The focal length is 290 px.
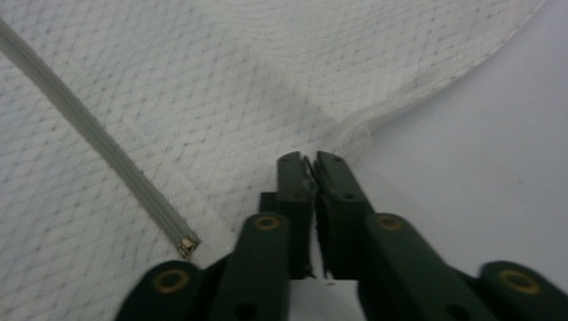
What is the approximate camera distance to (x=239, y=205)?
11.3 cm

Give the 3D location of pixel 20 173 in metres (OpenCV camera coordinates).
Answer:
(-0.099, 0.005, 0.108)

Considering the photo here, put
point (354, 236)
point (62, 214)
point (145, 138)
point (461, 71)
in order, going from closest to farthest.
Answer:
point (354, 236) < point (62, 214) < point (145, 138) < point (461, 71)

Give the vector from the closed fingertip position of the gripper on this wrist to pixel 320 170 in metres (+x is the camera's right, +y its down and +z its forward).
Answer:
(0.003, -0.003, -0.020)

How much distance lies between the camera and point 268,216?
0.244ft

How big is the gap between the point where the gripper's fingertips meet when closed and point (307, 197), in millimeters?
34

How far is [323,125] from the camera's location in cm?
12.9

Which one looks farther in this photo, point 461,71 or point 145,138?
point 461,71

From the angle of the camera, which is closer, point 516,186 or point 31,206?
point 31,206

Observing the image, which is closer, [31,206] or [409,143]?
[31,206]

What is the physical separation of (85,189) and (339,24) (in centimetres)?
14.5

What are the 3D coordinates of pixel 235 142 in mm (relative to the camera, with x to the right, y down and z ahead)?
(-21, -8, 128)

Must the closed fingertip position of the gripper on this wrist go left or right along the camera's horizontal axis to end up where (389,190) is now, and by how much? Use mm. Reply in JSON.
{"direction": "right", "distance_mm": 38}

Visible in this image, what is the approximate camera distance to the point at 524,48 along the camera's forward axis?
0.492 ft

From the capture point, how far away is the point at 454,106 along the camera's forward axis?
140 mm

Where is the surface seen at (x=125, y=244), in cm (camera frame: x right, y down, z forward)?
(-5.4, 2.9, 9.8)

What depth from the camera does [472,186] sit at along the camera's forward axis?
0.421ft

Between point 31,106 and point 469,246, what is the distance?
0.196m

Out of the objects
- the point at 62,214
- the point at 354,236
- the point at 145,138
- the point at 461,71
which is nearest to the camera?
the point at 354,236

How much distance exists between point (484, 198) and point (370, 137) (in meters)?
0.058

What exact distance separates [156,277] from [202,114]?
89 mm

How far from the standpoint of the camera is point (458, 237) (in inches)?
4.83

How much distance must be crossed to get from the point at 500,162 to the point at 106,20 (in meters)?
0.205

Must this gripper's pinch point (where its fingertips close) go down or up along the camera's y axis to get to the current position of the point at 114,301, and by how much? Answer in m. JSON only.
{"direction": "down", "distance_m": 0.039}

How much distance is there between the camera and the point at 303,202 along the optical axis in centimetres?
7.7

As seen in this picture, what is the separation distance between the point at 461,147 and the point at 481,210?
29 millimetres

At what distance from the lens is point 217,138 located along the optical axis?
0.420 ft
